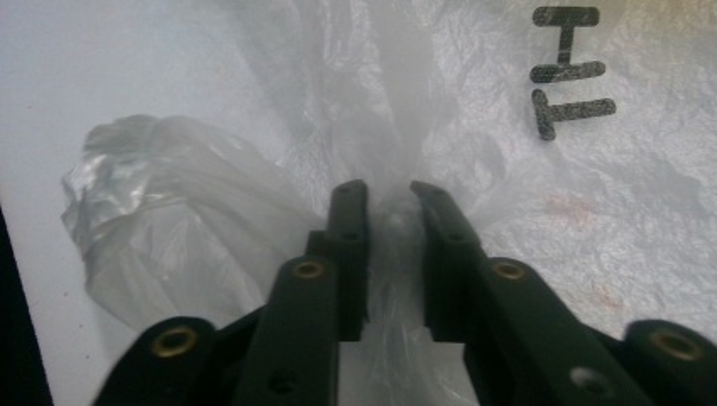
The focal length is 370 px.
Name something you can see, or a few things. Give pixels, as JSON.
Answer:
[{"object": "plastic bag", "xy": [372, 102]}]

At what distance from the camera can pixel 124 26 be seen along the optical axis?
15.8 centimetres

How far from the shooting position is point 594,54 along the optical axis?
132 mm

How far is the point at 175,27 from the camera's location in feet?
0.525

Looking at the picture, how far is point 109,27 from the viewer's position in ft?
0.515

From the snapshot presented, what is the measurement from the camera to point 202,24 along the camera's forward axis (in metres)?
0.160

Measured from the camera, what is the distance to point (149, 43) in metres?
0.159

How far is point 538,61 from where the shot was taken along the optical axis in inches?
5.14

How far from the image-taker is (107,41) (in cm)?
15.7
